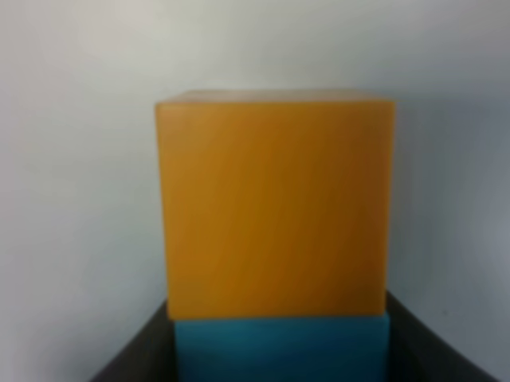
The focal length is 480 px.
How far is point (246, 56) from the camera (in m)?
0.13
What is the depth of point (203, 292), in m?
0.10
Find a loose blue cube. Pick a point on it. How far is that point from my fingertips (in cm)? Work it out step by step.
Where the fingertips would meet: pixel (266, 312), depth ≈ 12.0 cm
Loose blue cube: pixel (280, 346), depth ≈ 10.1 cm
Ahead = object depth − fingertip depth = 10.1 − 12.0 = -1.9 cm
Right of the fingertips ≈ 0.3 cm
Down from the fingertips ≈ 0.2 cm
Distance = √(ahead² + right² + down²) = √((-1.9)² + 0.3² + 0.2²) = 1.9 cm
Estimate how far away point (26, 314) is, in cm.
14.3
